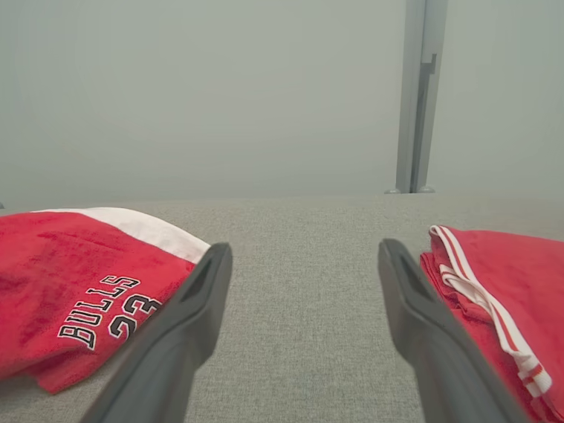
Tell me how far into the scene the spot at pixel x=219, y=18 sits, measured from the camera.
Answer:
25.3 in
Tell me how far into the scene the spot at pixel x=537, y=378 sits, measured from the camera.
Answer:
7.4 in
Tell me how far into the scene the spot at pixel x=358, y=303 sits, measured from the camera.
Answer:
11.5 in
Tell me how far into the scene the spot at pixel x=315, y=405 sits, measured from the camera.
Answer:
8.8 in
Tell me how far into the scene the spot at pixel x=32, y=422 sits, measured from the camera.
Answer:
9.1 in
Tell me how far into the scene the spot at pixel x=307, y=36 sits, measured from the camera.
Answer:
25.4 in
